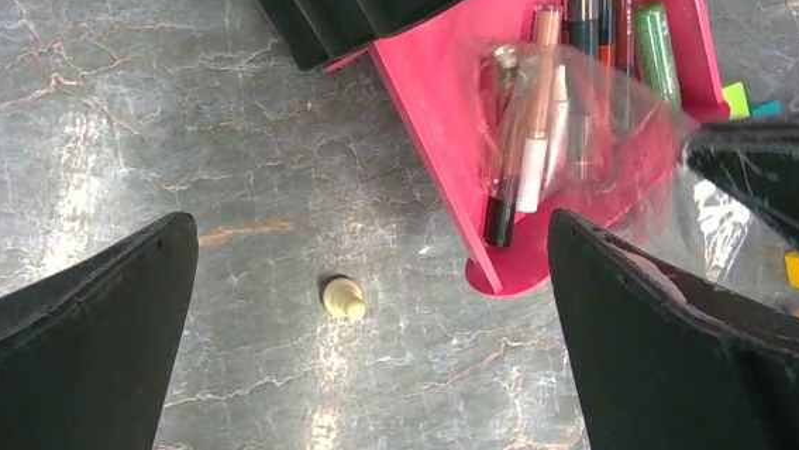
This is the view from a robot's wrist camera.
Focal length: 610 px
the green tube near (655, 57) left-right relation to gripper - Right
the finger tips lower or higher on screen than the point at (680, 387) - Higher
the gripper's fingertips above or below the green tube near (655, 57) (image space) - Below
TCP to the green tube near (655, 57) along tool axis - 16.2 centimeters
